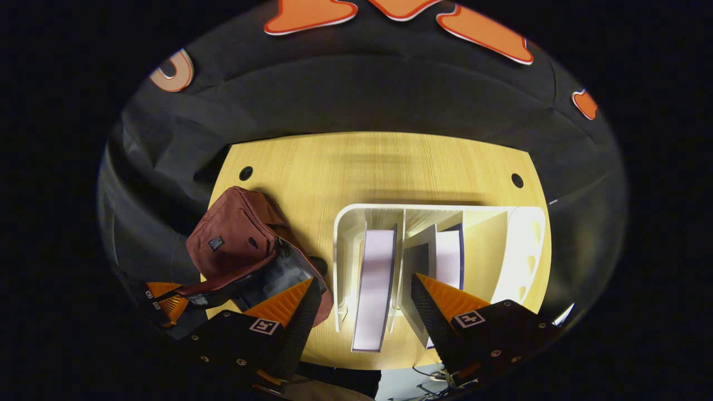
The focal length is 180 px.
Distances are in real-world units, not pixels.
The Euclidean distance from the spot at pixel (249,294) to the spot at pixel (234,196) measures 26.4 centimeters.
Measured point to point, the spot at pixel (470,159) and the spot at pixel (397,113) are 26.5 centimeters apart.
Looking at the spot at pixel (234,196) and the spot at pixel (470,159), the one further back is the spot at pixel (470,159).
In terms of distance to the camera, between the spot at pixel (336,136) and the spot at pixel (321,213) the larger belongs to the spot at pixel (336,136).
